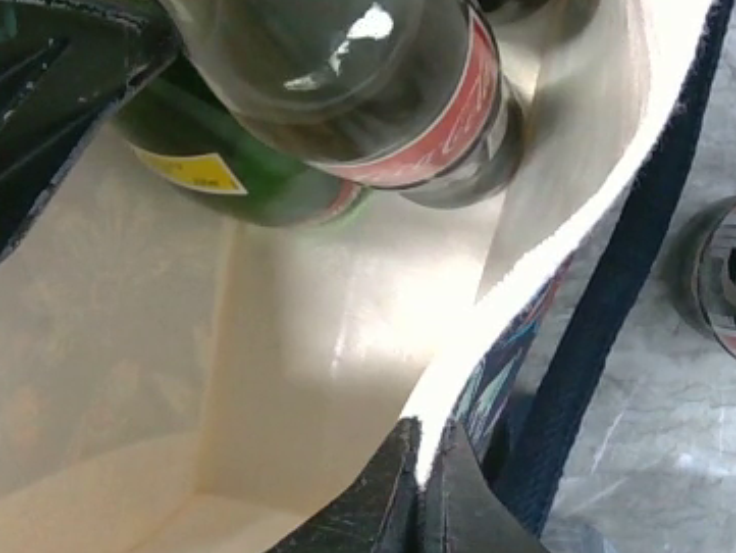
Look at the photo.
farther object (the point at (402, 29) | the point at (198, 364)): The point at (198, 364)
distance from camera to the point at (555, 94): 30.6 centimetres
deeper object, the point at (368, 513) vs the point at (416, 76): The point at (416, 76)
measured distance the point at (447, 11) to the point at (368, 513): 11.4 centimetres
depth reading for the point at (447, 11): 17.1 centimetres
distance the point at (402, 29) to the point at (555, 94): 15.9 centimetres
